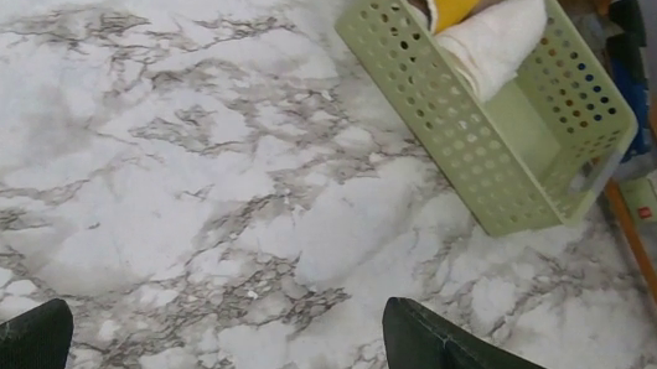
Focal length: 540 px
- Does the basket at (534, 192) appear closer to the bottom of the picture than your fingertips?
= No
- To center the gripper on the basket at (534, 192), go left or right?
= right
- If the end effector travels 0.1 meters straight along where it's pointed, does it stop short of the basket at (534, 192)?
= Yes
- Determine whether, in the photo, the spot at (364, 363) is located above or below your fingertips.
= Below
